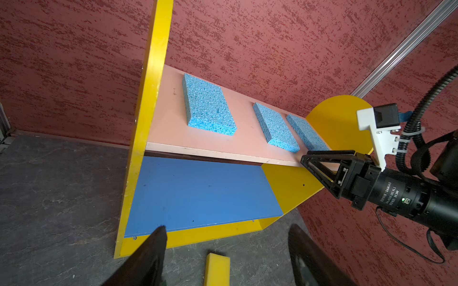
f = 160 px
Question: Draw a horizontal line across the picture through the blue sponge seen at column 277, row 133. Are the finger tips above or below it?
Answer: below

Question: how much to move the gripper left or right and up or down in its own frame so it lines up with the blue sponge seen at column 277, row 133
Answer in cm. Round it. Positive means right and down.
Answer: 10, 4

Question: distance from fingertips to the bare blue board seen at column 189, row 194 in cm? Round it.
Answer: 39

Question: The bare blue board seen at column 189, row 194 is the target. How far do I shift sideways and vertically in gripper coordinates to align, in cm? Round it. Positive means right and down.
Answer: -11, 24

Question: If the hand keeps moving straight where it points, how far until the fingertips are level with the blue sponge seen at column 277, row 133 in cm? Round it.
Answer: 23

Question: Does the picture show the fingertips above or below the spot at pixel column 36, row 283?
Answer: above

